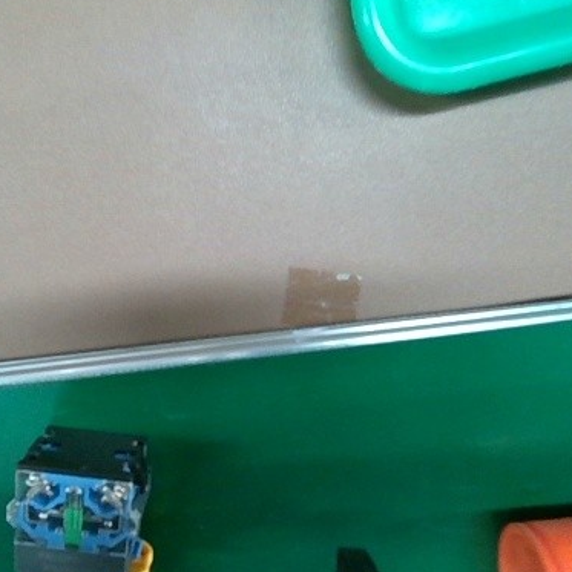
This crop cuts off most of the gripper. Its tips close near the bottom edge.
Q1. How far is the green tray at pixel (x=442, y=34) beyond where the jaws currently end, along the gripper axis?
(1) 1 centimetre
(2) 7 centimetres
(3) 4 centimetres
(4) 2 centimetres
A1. 2

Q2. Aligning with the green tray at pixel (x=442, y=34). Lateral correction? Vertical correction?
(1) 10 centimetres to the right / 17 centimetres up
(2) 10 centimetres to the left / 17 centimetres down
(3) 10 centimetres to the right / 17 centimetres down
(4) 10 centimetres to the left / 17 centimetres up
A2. 1

